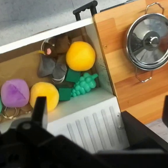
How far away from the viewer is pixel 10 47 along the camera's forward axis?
382 mm

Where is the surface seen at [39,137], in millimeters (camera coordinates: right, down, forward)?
(-23, 27, 109)

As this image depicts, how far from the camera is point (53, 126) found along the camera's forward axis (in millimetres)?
117

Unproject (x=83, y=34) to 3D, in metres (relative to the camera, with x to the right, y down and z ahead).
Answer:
(-0.001, -0.106, 0.457)

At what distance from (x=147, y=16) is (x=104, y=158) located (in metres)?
0.374

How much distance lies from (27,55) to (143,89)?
0.261m

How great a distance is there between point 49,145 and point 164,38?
0.388m

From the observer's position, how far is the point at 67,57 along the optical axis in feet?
1.471

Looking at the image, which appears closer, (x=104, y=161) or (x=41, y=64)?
(x=104, y=161)

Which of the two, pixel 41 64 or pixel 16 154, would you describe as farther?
pixel 41 64

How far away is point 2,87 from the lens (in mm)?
427

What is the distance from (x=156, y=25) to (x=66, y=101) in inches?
9.71

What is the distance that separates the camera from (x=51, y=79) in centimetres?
48.2

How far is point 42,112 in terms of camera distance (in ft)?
0.425

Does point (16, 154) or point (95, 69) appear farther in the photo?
point (95, 69)

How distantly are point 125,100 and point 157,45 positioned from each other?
12.9 centimetres

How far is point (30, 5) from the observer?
0.876 metres

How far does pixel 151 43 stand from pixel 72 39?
6.26 inches

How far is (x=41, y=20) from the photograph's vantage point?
0.898 meters

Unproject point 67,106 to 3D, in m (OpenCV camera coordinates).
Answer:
(-0.036, 0.048, 0.463)

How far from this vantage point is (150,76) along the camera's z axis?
0.466 metres

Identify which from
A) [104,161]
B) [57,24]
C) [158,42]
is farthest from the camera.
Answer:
[57,24]

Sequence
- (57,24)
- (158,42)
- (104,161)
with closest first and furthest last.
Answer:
(104,161), (158,42), (57,24)
